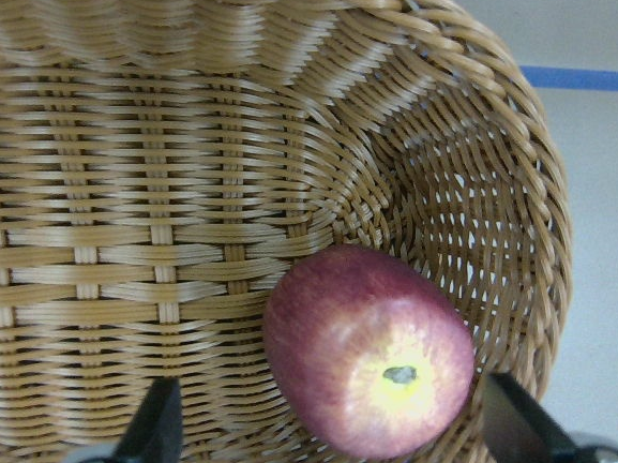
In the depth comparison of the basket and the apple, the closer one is the apple.
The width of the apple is 0.070 meters.
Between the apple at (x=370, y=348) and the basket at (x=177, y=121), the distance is 0.115 meters.
